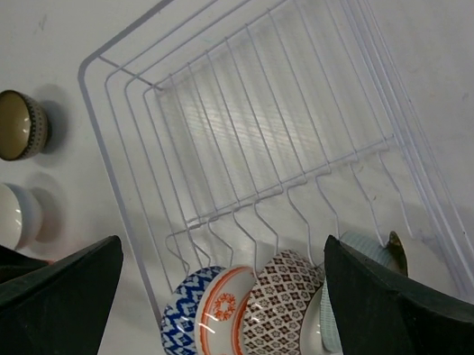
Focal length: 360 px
Compute the lateral displacement of the blue zigzag bowl seen at (186, 316) from the center of the fingertips.
1) right by 42 mm
2) left by 42 mm
=> 2
Along the gripper's axis, how far is the blue zigzag bowl seen at (186, 316) ahead of the jaws?
1) 31 mm
2) 57 mm
=> 2
